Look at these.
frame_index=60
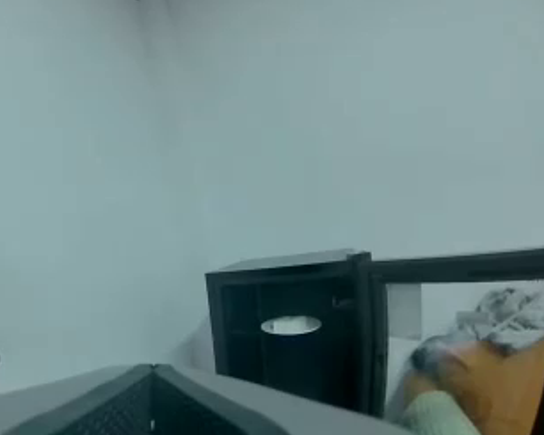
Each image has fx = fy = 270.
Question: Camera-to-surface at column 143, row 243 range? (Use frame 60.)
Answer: ~92.0 cm

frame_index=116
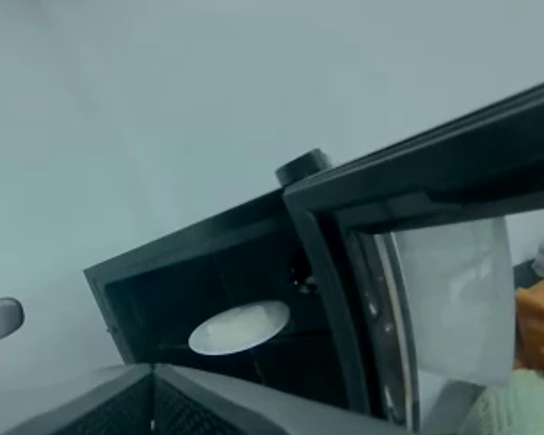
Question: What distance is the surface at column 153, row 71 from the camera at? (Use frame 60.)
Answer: ~123.7 cm

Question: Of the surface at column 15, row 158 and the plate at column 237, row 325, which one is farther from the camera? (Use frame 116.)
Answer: The surface at column 15, row 158

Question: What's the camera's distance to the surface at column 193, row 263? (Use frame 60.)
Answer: ~118.4 cm

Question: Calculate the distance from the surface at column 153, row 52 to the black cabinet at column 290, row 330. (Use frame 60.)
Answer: ~145.7 cm

